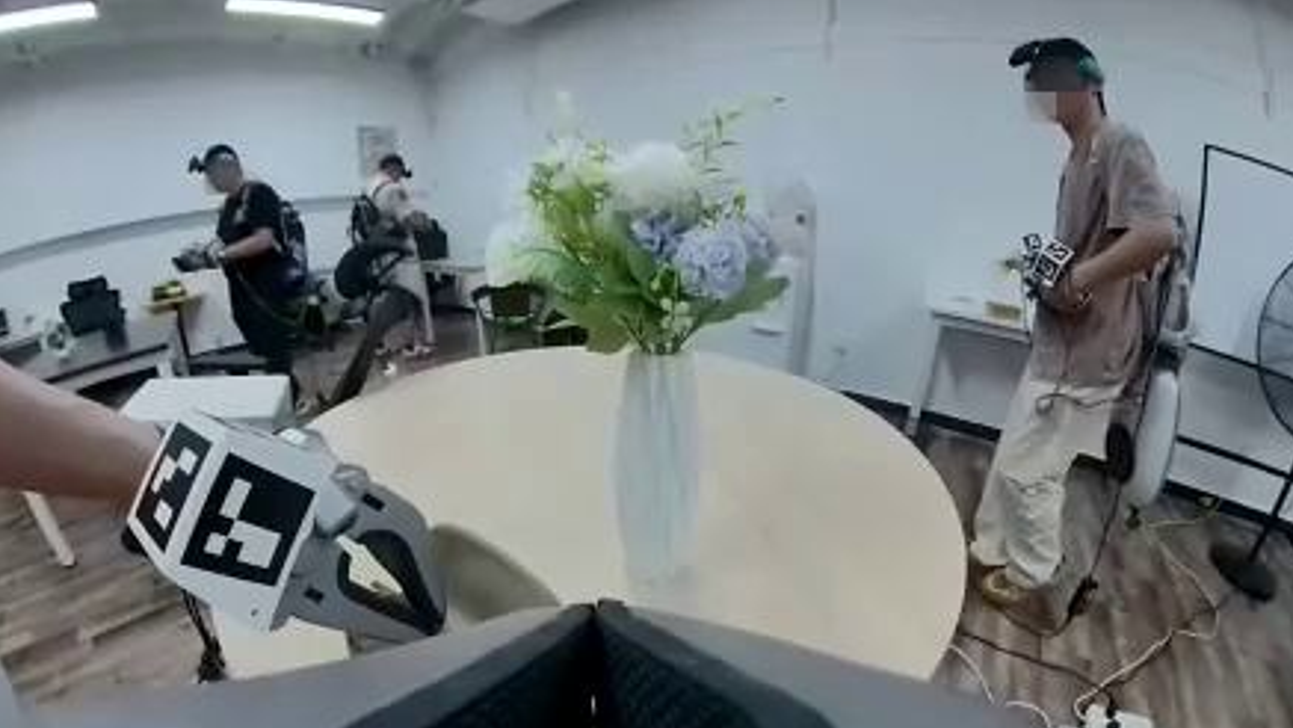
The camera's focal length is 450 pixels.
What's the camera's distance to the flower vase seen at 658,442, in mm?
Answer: 328 millimeters.
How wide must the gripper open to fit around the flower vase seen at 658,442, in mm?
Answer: 63 millimeters.
